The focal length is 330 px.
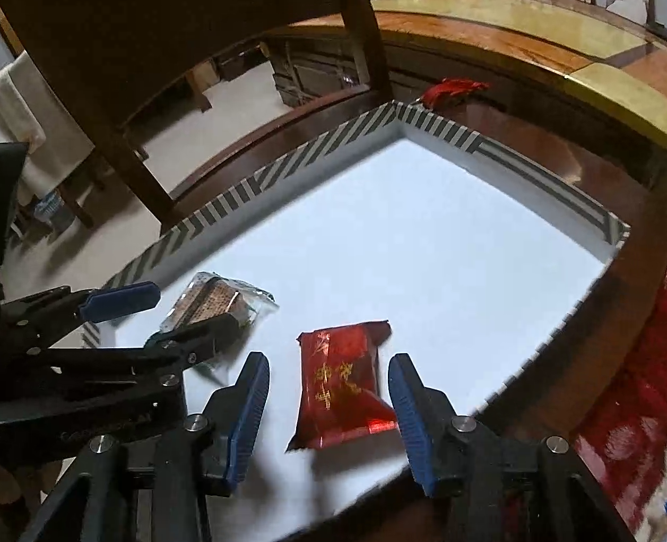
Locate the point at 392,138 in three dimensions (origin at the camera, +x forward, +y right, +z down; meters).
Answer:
(0.284, 0.055, -0.123)

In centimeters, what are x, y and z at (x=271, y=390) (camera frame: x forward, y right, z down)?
(17.2, -3.4, 6.7)

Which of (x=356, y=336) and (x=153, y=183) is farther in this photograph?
(x=153, y=183)

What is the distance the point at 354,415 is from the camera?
0.423 ft

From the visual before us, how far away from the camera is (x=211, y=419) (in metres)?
0.079

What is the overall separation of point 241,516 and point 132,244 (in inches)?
47.29

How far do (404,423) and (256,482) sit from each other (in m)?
0.099

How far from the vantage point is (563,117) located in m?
0.342

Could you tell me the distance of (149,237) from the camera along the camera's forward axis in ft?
3.492

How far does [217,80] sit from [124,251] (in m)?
1.592

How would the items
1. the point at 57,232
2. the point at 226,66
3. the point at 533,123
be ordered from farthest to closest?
1. the point at 226,66
2. the point at 57,232
3. the point at 533,123

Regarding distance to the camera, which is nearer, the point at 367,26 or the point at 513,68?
the point at 367,26

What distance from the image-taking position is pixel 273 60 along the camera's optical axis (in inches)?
46.20

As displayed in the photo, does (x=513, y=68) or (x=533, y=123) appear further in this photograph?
(x=533, y=123)

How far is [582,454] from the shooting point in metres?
0.115

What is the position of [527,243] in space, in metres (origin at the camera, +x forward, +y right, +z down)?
(0.182, 0.124, -0.018)

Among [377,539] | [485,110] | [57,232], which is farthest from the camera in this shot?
[57,232]

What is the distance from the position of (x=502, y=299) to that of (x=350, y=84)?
856 millimetres

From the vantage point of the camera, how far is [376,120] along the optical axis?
268mm

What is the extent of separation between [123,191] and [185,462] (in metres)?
1.728

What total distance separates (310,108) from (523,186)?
28.8 cm

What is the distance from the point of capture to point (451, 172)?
23.9cm

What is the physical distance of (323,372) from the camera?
143 millimetres
